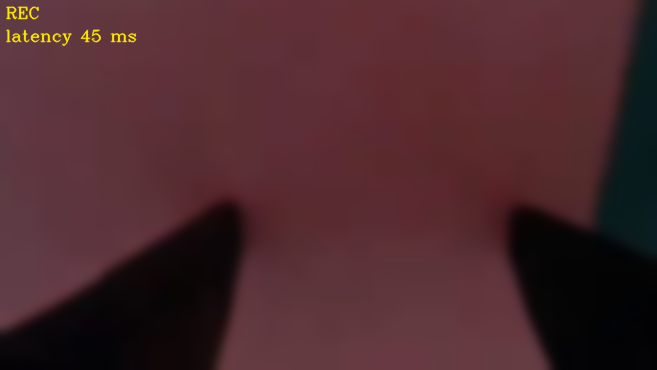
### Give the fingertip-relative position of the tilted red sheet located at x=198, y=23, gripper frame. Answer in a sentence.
That's 3.1 centimeters to the left, 4.0 centimeters up and 0.2 centimeters back.

